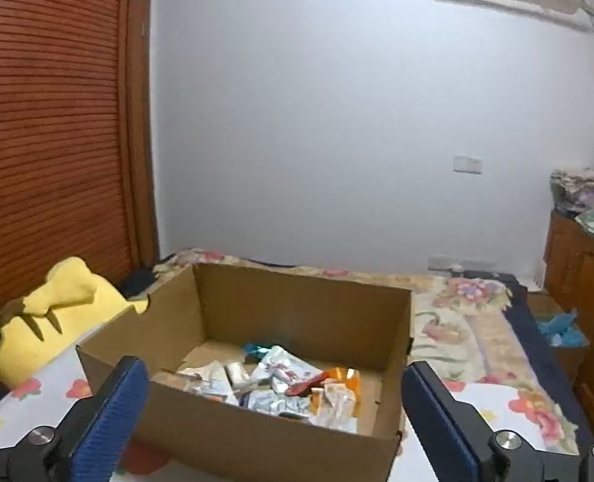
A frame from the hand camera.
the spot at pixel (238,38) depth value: 197.6 cm
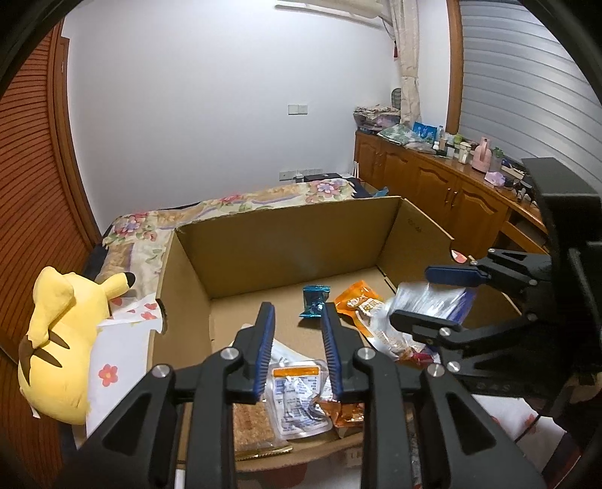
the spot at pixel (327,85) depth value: 163.1 cm
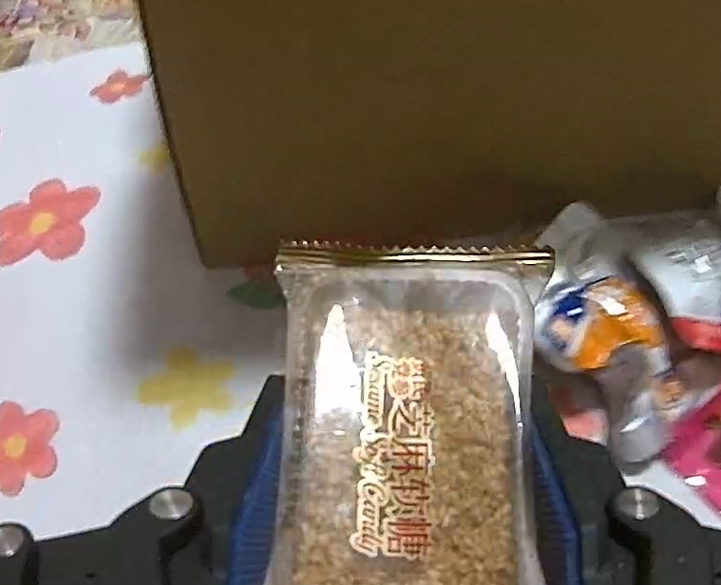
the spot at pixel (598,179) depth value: 21.0 cm
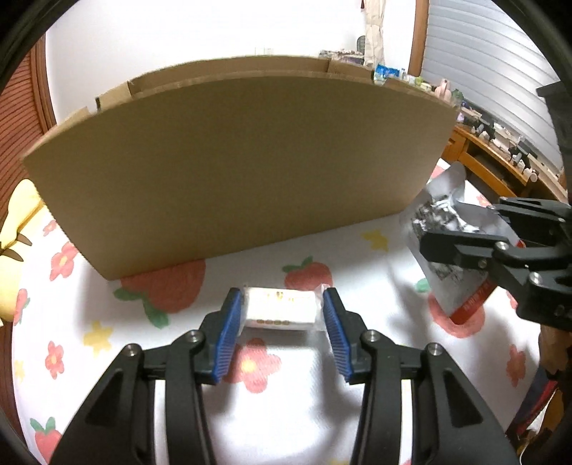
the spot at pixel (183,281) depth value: 14.6 cm
